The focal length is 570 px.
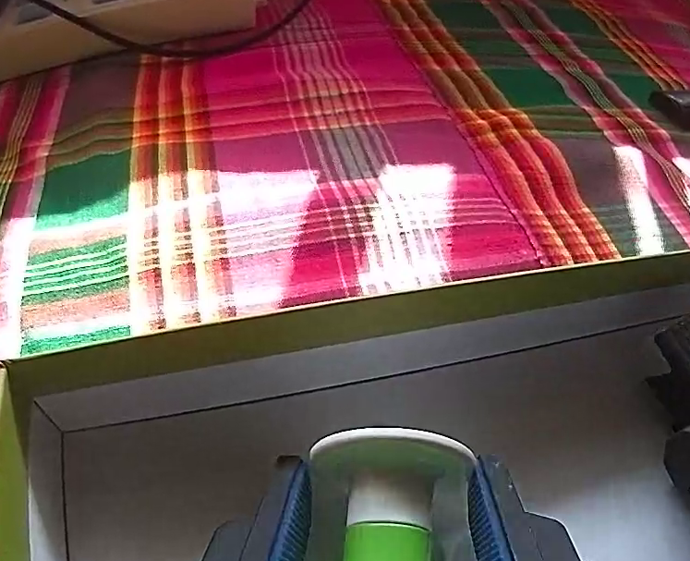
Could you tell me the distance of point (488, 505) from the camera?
0.096m

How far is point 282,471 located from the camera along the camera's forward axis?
110mm

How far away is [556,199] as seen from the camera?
197 mm

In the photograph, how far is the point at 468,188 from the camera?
0.196m

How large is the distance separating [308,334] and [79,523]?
0.236 ft

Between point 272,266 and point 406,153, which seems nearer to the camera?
point 272,266

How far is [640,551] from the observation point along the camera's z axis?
117 mm

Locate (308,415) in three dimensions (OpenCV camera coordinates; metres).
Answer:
(-0.009, 0.033, 0.137)

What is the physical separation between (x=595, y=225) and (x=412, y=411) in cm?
10.4

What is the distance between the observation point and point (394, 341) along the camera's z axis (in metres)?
0.132

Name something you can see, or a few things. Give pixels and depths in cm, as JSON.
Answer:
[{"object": "green spool", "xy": [386, 554], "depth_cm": 9.4}, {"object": "power strip", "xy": [38, 18], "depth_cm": 23.0}]

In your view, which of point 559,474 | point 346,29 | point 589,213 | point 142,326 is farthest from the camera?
point 346,29

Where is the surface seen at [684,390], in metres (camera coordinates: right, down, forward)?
(0.089, 0.028, 0.128)

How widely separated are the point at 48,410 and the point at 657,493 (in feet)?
0.508

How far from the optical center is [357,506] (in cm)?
10.2

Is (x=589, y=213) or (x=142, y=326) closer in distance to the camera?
(x=142, y=326)

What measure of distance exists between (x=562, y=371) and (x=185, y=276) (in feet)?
0.364

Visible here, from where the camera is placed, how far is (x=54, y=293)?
0.517 ft
